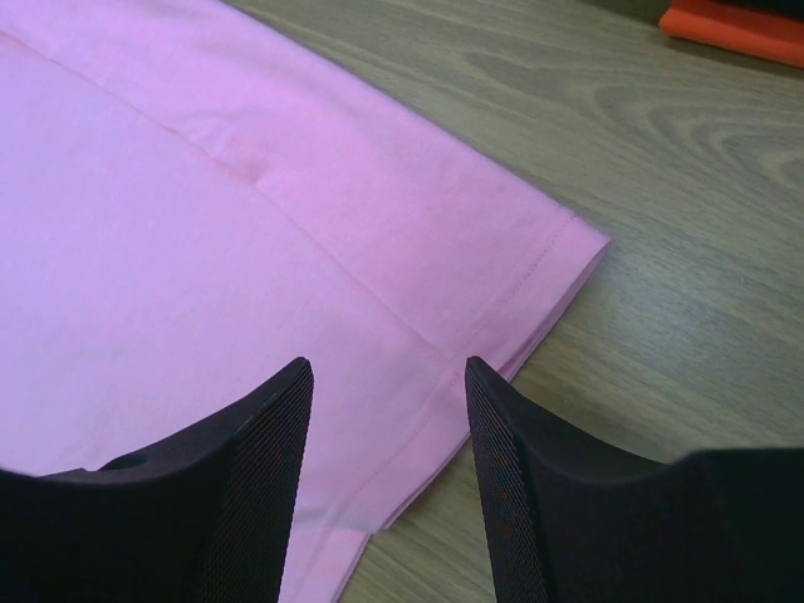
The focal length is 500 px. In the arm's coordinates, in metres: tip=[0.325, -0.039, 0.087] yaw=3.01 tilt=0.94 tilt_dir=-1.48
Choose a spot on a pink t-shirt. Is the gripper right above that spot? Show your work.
Pink t-shirt: at (224, 210)
Spot straight below the gripper: (440, 353)
Gap right in the picture ≈ -0.111 m
Gap up in the picture ≈ 0.071 m
Picture right, in the arm's axes = (cos(yaw), sin(yaw)) = (cos(3.01), sin(3.01)) = (-0.991, 0.131)
Picture up, in the arm's axes = (-sin(yaw), cos(yaw)) = (-0.131, -0.991)
Move = gap right × picture right + gap up × picture up = -0.111 × (-0.991, 0.131) + 0.071 × (-0.131, -0.991) = (0.101, -0.085) m
New position = tip + move = (0.325, -0.039) + (0.101, -0.085) = (0.426, -0.124) m
Length of the move = √(0.101² + (-0.085)²) = 0.132 m
Lined up (within 0.02 m)? 0.132 ≥ 0.02, so no
